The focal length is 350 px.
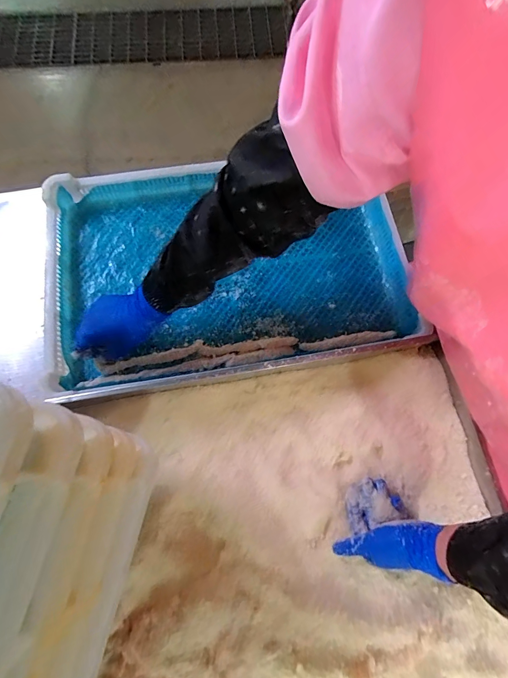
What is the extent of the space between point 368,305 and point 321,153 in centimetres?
37.0

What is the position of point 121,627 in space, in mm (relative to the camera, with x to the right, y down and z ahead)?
(-161, 349, 441)

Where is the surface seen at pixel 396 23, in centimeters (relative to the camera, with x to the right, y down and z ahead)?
(7.7, -17.0, 18.6)

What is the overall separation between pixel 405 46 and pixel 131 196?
0.55 metres

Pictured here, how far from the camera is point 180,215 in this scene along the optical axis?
63.4 cm

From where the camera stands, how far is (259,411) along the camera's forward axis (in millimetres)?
543

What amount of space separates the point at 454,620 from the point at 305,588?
7.35 inches

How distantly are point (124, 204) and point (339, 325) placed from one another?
17.26 inches

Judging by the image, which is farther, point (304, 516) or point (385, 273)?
point (385, 273)

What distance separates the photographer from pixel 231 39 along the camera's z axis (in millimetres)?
2016

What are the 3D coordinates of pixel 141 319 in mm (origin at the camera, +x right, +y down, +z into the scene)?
(-157, -27, 497)

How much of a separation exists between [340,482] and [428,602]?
173 mm

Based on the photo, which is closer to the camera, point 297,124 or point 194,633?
point 297,124

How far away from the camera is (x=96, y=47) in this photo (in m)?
1.77

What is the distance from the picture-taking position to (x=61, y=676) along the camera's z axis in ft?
0.94

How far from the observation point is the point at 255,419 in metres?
0.54

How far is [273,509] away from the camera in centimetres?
49.6

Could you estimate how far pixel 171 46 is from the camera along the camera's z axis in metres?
1.95

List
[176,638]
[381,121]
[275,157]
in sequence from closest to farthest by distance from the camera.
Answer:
1. [381,121]
2. [275,157]
3. [176,638]

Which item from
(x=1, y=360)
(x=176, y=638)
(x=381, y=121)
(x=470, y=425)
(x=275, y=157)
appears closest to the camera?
(x=381, y=121)

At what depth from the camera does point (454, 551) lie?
36.7 centimetres

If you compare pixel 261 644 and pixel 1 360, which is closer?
pixel 261 644

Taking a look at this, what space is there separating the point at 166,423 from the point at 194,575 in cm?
19.5
